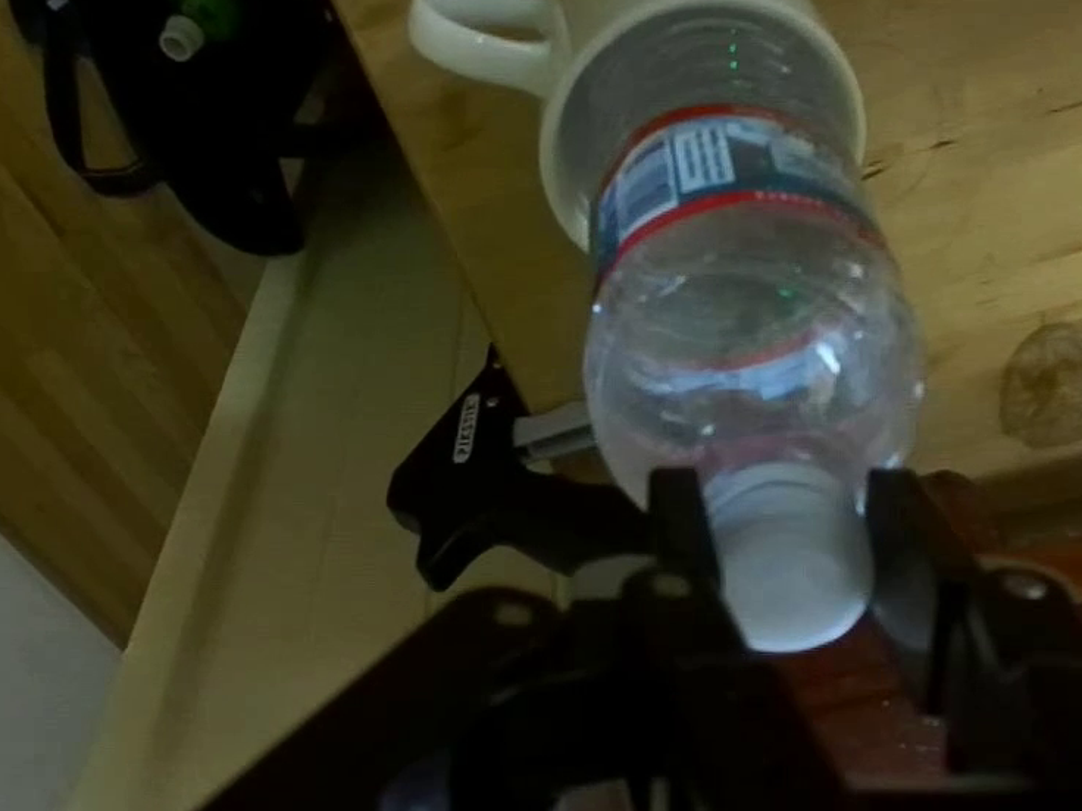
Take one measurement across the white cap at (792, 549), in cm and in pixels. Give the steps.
Real size ≈ 2.8 cm
Edges: (776, 465), (811, 647)
Size in pixels = sqrt((811 - 776)^2 + (647 - 465)^2) = 185 px
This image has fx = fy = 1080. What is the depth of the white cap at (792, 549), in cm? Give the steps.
Distance = focal length * real size / size in pixels = 1080 * 2.8 / 185 = 16.3 cm
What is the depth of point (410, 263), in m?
0.953
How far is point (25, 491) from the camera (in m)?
1.667
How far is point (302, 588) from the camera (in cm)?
69.1
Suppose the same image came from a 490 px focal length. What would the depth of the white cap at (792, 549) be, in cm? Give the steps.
Distance = focal length * real size / size in pixels = 490 * 2.8 / 185 = 7.4 cm
